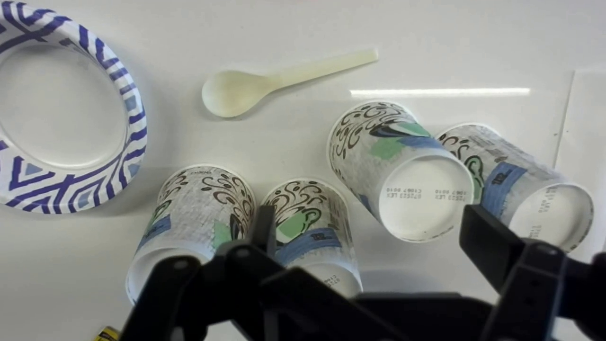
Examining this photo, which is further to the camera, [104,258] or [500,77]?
[104,258]

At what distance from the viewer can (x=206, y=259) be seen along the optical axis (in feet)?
0.699

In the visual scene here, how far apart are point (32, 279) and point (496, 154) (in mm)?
426

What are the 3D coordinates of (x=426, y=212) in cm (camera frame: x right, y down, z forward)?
(7.4, 2.4, 21.2)

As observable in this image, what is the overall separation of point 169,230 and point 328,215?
0.402ft

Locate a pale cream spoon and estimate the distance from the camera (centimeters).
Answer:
(283, 79), 28.5 centimeters

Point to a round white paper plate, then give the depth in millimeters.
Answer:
[135,109], 254 millimeters

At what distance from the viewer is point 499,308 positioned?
8.0 centimetres

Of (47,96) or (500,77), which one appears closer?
(47,96)

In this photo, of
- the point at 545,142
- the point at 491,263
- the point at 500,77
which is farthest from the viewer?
the point at 545,142

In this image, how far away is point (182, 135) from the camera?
299mm

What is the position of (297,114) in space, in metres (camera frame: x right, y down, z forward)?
(-0.007, -0.051, 0.302)

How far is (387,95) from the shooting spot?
0.302 meters

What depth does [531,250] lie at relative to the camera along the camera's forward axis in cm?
11.4

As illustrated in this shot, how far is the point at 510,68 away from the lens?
0.990 ft

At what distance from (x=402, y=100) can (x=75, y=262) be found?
33.9 cm

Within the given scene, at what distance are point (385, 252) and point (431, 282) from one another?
68mm

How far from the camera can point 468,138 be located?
0.293m

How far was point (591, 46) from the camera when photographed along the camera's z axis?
300 mm
